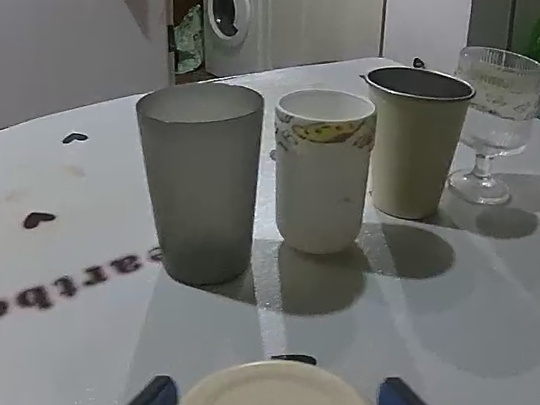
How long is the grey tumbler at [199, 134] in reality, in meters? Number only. 0.127
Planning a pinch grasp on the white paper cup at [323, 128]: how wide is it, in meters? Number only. 0.057
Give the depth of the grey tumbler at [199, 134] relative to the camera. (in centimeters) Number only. 28.9
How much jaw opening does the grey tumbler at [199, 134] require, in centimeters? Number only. 6.4
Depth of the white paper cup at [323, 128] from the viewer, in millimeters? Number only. 317
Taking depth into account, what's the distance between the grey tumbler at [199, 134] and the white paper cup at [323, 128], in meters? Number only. 0.075
